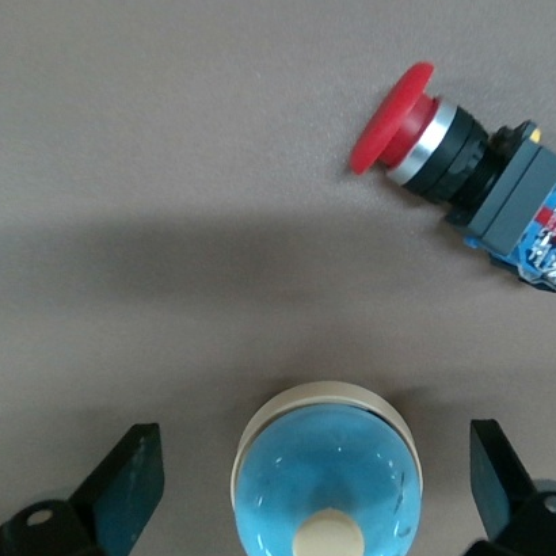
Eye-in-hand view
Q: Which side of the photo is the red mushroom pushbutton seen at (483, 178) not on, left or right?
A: Left.
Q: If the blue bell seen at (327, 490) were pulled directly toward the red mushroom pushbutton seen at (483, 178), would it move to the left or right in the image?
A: Right.
